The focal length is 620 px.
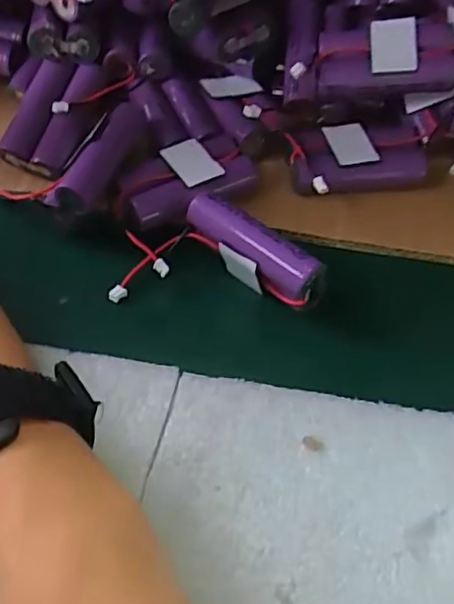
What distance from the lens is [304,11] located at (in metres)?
0.33

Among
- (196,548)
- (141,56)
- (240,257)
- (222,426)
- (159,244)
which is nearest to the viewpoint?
(196,548)

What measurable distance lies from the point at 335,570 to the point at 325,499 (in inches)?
0.94

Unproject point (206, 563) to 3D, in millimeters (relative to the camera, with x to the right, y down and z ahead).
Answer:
(-7, 87, 207)

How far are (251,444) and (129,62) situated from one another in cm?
21.2

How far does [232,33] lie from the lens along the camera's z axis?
31.9 centimetres

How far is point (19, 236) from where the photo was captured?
307mm

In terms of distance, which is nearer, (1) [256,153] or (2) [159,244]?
(2) [159,244]

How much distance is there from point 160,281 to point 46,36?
5.46 inches

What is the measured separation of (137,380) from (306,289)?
7.9cm

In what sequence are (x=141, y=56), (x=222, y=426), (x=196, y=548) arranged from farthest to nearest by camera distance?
(x=141, y=56), (x=222, y=426), (x=196, y=548)

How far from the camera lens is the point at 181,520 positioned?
0.705 ft

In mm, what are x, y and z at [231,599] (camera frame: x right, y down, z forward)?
(1, 95, 200)

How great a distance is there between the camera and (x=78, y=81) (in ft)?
1.04

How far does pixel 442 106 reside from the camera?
0.33 metres

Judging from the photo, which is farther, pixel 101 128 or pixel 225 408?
pixel 101 128

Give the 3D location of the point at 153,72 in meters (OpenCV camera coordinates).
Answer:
(-0.040, -0.124, 0.331)

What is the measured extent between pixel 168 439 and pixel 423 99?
0.22 meters

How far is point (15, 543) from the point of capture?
14.6 cm

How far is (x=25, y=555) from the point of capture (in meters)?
0.14

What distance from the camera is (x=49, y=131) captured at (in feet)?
1.00

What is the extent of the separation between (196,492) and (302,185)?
16.6 centimetres
